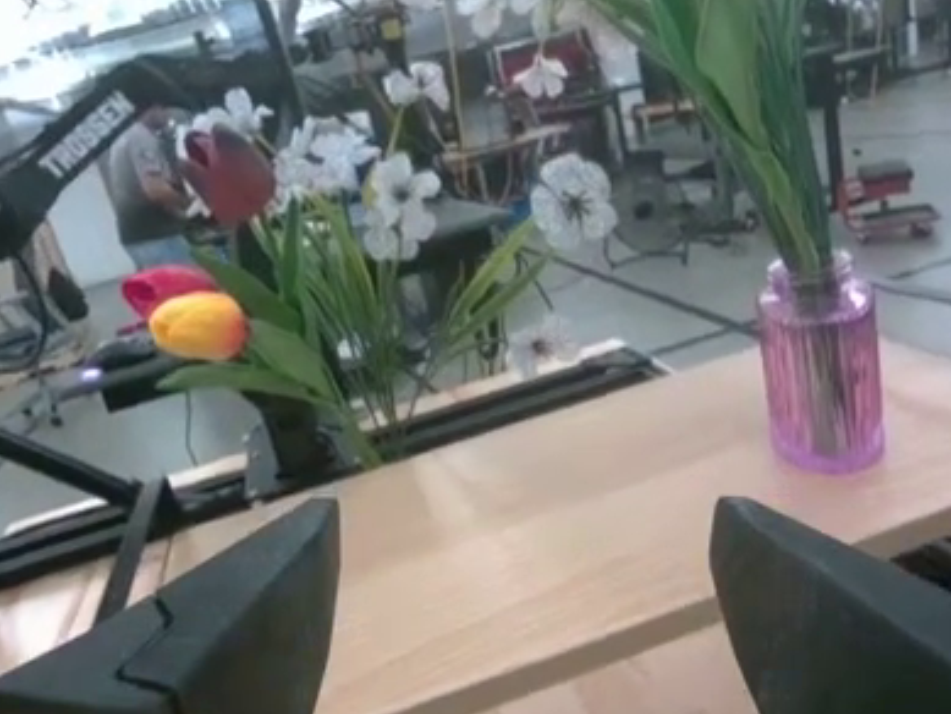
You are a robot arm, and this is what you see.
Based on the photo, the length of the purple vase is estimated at 3.1 inches.
